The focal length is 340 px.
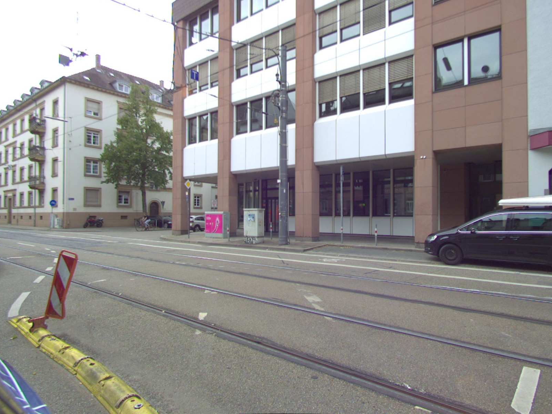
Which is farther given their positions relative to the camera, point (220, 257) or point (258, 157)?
point (258, 157)

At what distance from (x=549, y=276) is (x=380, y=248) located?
19.8 ft

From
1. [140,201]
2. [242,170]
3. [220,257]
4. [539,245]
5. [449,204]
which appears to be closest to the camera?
[539,245]

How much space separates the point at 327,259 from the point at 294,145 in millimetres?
7693

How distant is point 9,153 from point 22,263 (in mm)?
50049

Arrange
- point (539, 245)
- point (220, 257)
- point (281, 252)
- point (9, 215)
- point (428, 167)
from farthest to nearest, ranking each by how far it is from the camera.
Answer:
point (9, 215) > point (281, 252) > point (428, 167) > point (220, 257) > point (539, 245)

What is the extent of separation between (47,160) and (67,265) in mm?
36179

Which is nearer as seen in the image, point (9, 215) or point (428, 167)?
point (428, 167)

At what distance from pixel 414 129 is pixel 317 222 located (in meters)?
6.14

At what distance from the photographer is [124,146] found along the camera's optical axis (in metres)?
34.1

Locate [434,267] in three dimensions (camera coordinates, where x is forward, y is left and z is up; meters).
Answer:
(9.85, -4.60, -1.71)

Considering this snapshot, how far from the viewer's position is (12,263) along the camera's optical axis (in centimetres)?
1079

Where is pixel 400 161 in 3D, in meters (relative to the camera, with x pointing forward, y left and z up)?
(15.68, -5.71, 2.03)

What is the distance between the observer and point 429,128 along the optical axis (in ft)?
43.5

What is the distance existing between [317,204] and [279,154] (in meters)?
3.14

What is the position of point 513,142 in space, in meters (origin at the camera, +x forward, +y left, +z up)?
(11.50, -8.07, 2.13)

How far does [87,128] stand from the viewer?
37.9 meters

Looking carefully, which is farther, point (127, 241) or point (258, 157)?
point (127, 241)

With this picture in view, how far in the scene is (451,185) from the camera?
16.4m

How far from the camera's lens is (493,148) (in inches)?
500

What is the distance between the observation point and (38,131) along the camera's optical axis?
1561 inches

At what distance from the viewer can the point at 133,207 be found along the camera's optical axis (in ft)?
137

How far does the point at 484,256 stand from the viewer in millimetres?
9788
